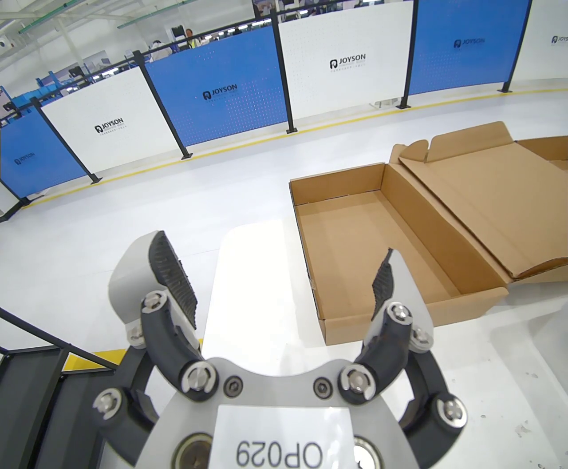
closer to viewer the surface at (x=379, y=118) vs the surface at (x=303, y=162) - The surface at (x=303, y=162).
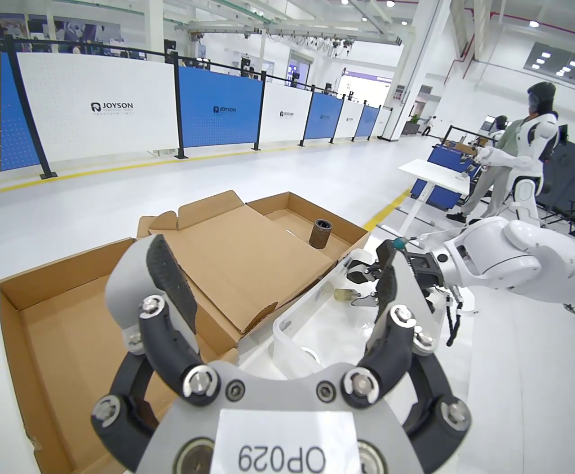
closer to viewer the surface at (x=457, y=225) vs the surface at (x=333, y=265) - The surface at (x=333, y=265).
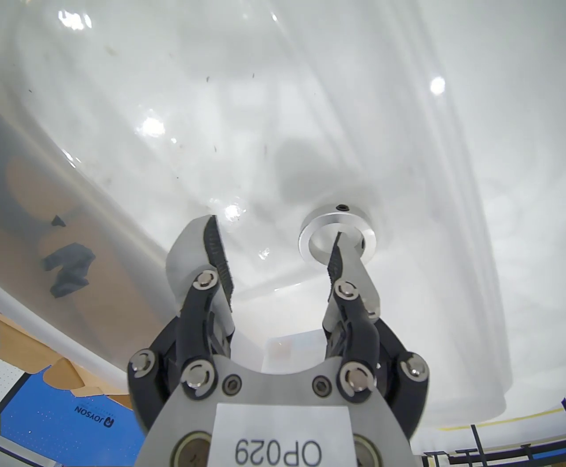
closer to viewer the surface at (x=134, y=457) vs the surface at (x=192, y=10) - The surface at (x=192, y=10).
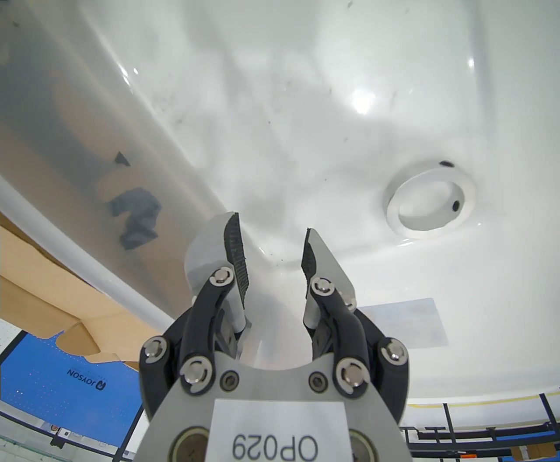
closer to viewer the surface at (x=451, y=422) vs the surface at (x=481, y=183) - The surface at (x=481, y=183).
